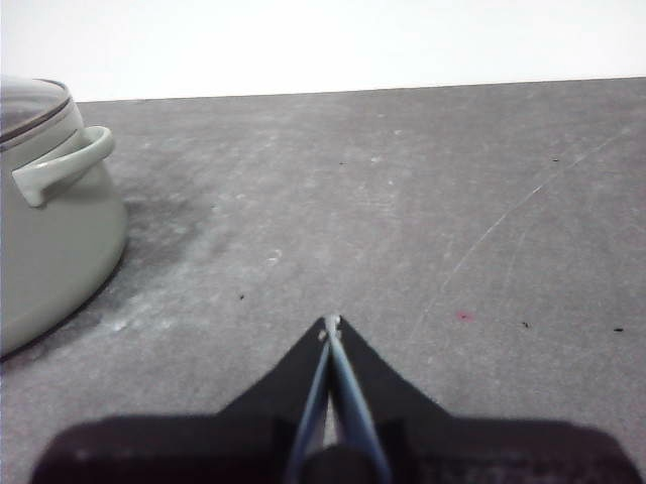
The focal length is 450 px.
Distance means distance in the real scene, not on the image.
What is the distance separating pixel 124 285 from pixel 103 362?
82 millimetres

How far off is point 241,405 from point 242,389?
7.81 inches

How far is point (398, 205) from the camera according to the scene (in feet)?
1.407

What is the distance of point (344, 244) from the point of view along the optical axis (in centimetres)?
38.3

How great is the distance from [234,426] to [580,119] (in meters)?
0.611

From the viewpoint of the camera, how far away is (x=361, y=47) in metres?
0.730

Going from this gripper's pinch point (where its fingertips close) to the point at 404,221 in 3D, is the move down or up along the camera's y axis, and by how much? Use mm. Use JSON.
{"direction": "up", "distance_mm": 43}

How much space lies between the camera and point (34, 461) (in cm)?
24.2

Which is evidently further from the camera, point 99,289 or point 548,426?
point 99,289

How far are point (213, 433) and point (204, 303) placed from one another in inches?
11.62

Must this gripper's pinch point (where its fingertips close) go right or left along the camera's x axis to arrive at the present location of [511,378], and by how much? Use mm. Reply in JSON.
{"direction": "right", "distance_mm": 101}

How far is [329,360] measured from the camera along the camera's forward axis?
0.112 meters

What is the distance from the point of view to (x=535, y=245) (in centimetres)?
35.3

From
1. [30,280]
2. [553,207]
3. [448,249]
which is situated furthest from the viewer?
[553,207]

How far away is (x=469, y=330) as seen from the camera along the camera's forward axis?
0.288 metres

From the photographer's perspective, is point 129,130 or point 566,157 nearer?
point 566,157

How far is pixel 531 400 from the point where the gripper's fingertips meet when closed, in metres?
0.164

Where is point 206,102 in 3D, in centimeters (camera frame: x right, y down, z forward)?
(-21.6, -24.1, 79.2)

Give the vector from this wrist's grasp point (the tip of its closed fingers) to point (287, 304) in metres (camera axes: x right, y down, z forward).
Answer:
(-0.031, 0.020, 0.193)

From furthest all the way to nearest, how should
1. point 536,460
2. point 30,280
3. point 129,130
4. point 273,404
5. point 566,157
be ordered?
point 129,130 → point 566,157 → point 30,280 → point 273,404 → point 536,460

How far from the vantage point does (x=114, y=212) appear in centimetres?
36.2

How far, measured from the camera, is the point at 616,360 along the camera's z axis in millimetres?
258

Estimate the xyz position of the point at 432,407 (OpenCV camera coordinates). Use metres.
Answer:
(0.018, 0.030, 0.081)

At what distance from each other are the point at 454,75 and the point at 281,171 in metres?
0.371

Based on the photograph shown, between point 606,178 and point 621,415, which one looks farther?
point 606,178

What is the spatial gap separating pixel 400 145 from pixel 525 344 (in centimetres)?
32.5

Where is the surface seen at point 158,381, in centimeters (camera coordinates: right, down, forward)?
(-10.5, 8.7, 28.0)
